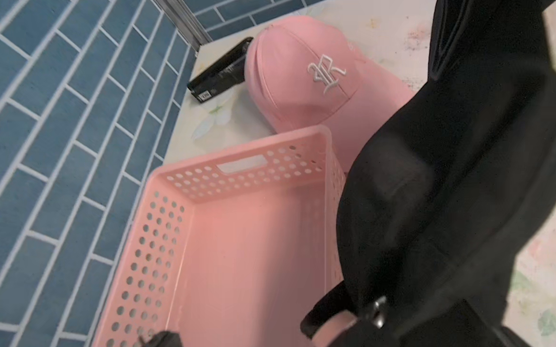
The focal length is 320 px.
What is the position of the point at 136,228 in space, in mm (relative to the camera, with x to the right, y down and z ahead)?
(-156, 57, 406)

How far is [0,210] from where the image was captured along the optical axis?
0.41 metres

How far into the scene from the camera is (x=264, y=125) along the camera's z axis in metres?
0.52

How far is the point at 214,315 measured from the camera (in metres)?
0.41

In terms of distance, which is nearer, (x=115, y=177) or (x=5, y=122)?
(x=5, y=122)

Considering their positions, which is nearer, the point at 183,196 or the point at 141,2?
the point at 183,196

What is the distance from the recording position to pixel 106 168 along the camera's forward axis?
1.715ft

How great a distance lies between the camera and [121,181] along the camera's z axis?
541 mm

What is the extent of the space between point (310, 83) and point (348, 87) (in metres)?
0.05

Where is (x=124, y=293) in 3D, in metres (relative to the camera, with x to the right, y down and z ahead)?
(-0.159, 0.119, 0.387)

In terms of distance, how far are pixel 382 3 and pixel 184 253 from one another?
0.49 meters

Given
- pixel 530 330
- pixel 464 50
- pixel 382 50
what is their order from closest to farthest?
pixel 464 50, pixel 530 330, pixel 382 50

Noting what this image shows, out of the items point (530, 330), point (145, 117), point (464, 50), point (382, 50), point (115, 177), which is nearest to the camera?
point (464, 50)

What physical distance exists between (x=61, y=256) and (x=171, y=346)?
432 millimetres

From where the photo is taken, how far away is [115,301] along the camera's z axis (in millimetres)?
375

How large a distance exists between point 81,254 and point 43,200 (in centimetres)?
7.9

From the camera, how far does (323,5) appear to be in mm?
612

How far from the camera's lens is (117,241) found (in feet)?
1.71

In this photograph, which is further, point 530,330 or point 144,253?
point 144,253

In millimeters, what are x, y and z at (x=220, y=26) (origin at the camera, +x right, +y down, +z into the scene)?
(-127, -321, 756)

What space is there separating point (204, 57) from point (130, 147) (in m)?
0.27

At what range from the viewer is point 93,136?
20.18 inches

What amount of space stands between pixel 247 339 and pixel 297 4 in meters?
0.61
